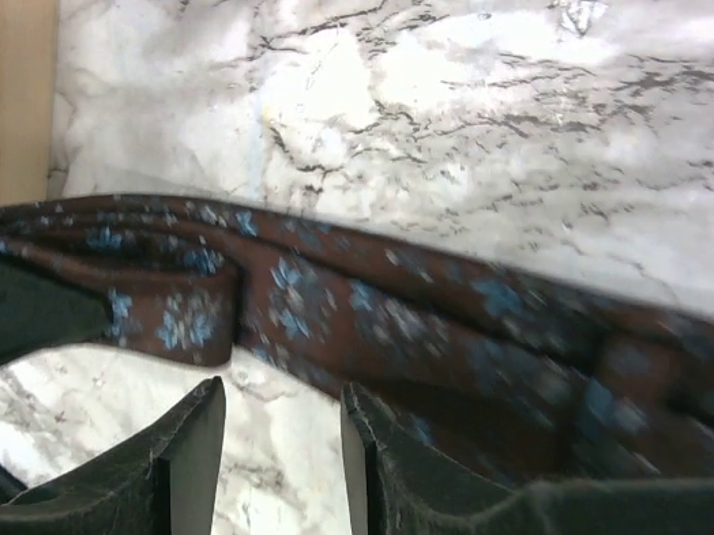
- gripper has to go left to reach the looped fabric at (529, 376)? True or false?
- False
